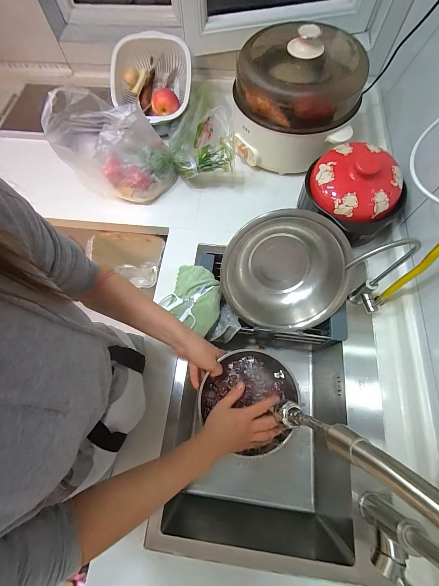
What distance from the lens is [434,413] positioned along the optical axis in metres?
0.527

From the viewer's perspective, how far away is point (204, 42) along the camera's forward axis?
2.557 ft

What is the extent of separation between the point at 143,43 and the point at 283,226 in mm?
732

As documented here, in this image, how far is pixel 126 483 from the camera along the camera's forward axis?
0.361 m

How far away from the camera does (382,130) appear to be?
0.904 metres

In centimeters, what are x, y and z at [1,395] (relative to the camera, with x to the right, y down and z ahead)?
(-18.5, 8.7, 21.7)

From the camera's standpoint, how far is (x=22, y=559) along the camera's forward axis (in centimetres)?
24.3

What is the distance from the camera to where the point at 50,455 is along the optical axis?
25.2 cm

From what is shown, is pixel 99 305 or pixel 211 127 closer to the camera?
pixel 99 305

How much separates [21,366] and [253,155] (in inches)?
29.39

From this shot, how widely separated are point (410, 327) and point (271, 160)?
568 millimetres

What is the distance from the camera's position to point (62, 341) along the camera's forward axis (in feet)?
0.882

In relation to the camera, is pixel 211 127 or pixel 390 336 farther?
pixel 211 127

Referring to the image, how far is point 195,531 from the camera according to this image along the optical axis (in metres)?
0.489

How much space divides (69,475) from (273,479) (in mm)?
548

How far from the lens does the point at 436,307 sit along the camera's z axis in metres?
0.524

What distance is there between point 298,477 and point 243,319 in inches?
18.01

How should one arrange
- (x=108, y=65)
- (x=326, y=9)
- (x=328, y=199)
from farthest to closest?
1. (x=108, y=65)
2. (x=326, y=9)
3. (x=328, y=199)

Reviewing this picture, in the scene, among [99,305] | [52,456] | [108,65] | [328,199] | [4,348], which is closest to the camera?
[4,348]

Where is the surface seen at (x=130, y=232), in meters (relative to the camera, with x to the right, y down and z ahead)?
(-0.279, -0.189, 0.807)

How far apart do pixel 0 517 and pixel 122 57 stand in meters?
1.136

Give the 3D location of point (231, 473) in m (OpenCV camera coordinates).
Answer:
(0.030, 0.463, 0.657)

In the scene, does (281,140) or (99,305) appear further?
(281,140)
